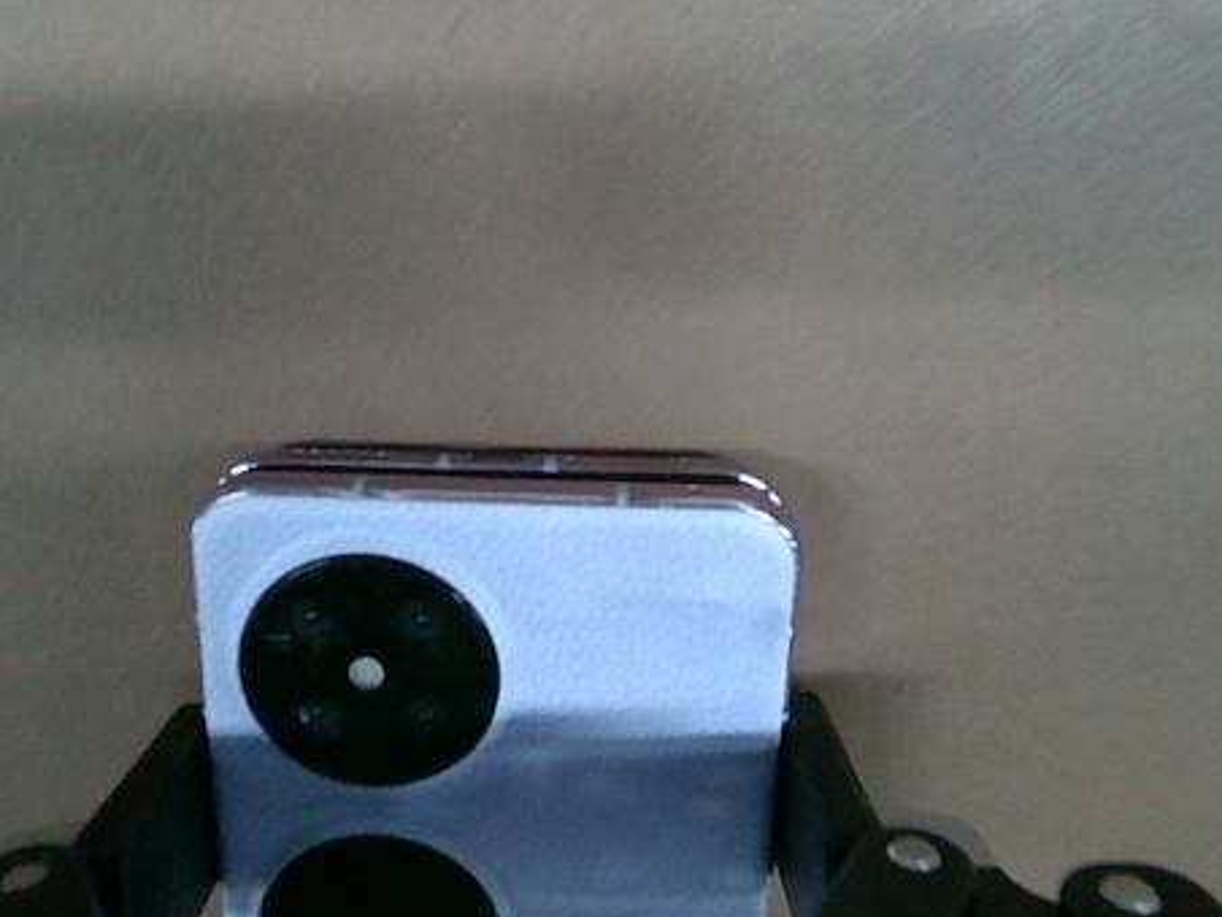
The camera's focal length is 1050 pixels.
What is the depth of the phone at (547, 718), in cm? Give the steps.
Real span ≈ 7.0 cm
Edge pixels: (206, 718), (782, 718)
Span in pixels = 782 - 206 = 576 px
Distance = focal length * real span / span in pixels = 1050 * 7.0 / 576 = 12.8 cm
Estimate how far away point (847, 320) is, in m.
0.130
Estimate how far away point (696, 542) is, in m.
0.122
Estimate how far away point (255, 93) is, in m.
0.126
